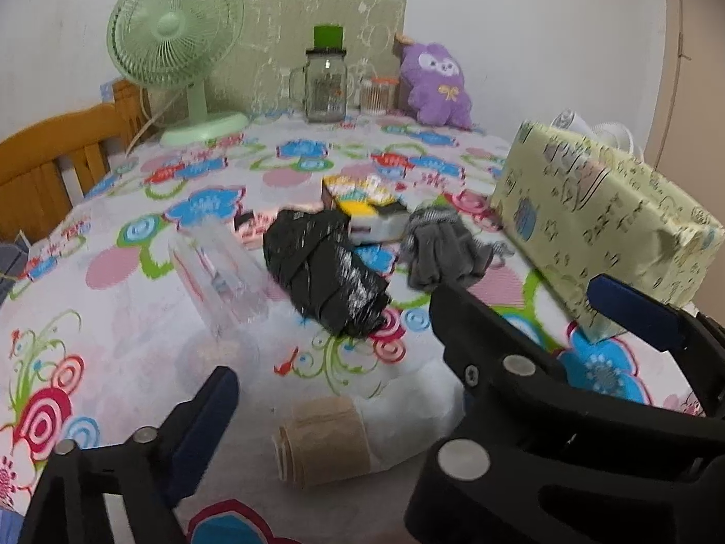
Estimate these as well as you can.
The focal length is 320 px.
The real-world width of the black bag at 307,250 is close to 4.3 cm.
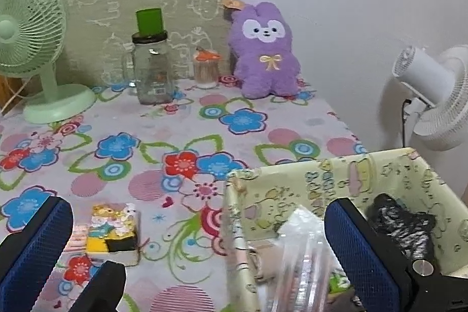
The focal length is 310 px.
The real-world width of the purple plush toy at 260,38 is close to 11.7 cm.
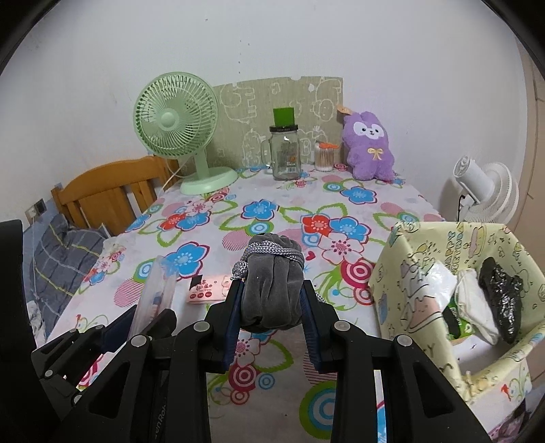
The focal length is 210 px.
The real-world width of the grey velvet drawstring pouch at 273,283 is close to 3.1 cm.
